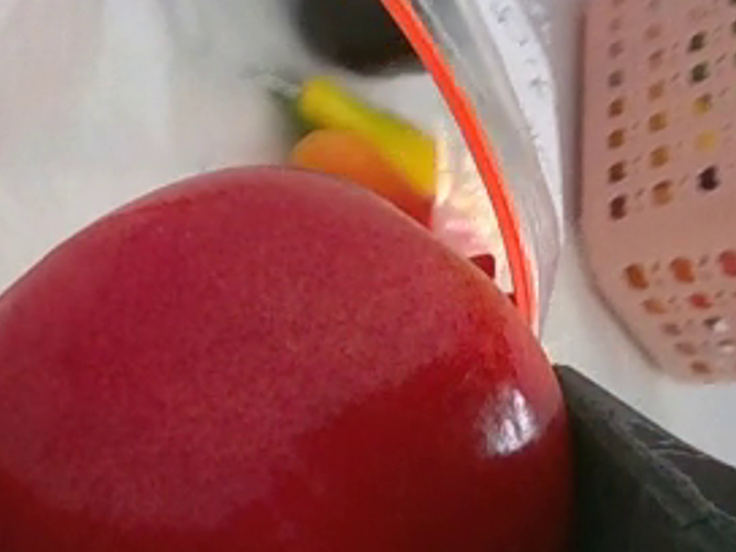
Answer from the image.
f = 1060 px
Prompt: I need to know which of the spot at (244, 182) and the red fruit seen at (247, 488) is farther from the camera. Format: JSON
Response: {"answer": "spot at (244, 182)"}

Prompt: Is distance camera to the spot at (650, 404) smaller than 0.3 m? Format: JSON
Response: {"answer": false}

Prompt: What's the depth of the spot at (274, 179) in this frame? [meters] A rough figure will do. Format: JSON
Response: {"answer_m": 0.12}

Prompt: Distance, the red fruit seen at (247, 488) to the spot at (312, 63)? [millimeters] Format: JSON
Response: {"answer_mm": 299}

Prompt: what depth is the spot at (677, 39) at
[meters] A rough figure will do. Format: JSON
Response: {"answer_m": 0.57}

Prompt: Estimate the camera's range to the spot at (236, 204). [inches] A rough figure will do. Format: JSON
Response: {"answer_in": 5}

